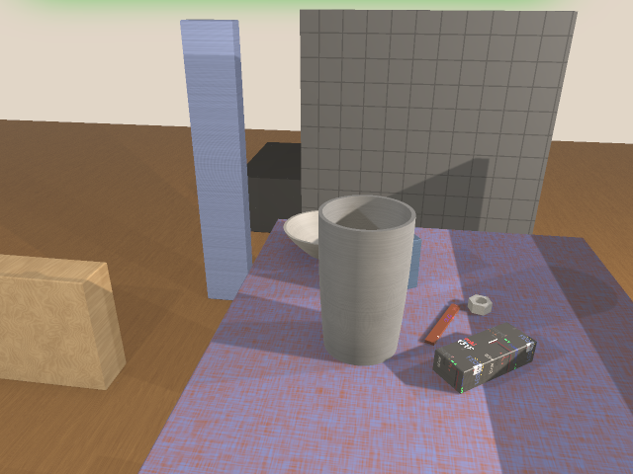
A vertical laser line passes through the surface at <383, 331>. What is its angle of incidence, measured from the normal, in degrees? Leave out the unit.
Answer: 86
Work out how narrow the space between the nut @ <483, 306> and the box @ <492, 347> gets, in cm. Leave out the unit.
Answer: 5.4
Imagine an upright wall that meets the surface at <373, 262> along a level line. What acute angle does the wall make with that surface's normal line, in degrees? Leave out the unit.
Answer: 89
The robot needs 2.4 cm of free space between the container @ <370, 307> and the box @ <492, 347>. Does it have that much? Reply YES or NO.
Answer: YES
